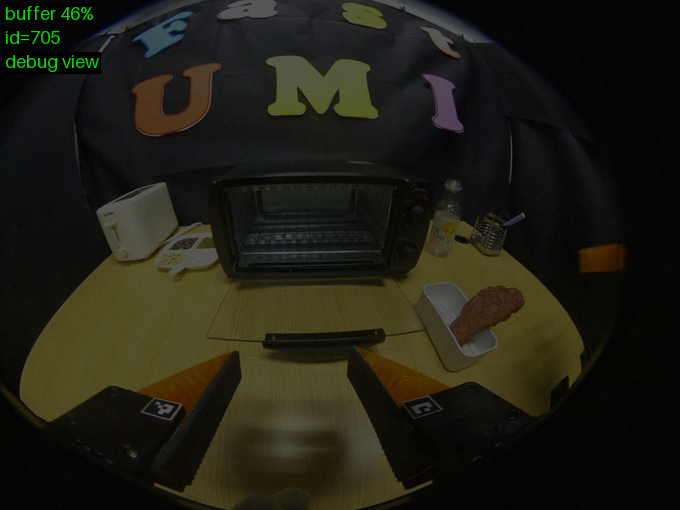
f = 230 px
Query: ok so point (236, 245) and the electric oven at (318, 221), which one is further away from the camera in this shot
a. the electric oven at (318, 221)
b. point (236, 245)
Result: a
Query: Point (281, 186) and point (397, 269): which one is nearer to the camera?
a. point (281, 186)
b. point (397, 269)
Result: a
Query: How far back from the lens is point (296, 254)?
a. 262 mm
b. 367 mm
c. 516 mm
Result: b
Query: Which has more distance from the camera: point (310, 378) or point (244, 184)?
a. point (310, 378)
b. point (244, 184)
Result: b
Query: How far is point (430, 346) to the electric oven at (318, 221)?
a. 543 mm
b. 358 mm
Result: b
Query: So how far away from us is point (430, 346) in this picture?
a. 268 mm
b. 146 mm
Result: a
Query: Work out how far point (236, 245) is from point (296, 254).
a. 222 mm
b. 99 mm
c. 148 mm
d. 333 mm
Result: b
